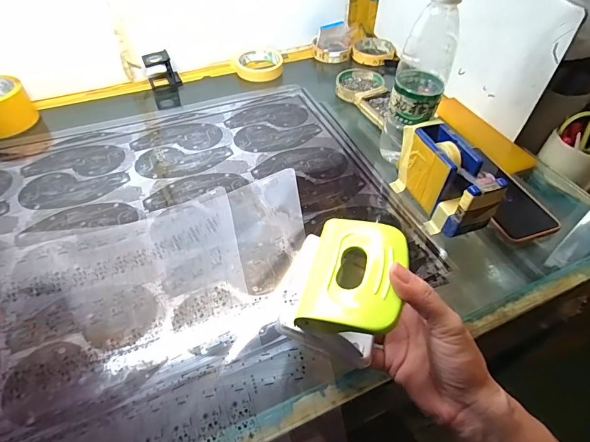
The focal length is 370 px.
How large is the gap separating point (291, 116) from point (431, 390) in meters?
0.462

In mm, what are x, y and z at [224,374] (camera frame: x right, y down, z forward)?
(-52, 112, 266)

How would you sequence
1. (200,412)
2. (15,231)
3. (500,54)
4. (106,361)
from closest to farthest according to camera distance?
(200,412) < (106,361) < (15,231) < (500,54)

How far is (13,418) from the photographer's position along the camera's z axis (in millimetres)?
304

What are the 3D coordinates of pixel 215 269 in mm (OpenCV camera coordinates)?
(-75, 46, 345)

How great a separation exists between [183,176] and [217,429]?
34.4 cm

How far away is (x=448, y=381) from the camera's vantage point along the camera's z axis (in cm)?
25.7

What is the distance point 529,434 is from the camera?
0.257 meters

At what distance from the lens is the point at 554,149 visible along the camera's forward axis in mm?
530

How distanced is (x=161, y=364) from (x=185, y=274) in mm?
91

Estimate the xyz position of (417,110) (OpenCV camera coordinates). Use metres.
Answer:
(0.152, -0.138, 0.455)

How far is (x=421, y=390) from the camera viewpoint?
0.903 feet

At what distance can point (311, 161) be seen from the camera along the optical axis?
52.7cm

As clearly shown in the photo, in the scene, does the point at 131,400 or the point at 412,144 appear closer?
the point at 131,400

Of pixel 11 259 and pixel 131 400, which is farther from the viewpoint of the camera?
pixel 11 259

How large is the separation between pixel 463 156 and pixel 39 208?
0.522 m

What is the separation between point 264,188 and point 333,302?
251 mm

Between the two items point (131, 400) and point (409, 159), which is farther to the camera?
point (409, 159)

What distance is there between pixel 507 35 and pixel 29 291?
68.6 centimetres

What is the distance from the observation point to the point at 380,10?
0.773 meters

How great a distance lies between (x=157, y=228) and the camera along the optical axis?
430 mm

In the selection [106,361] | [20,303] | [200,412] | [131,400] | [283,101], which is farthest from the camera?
[283,101]

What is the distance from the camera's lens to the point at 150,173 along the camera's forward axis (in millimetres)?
507
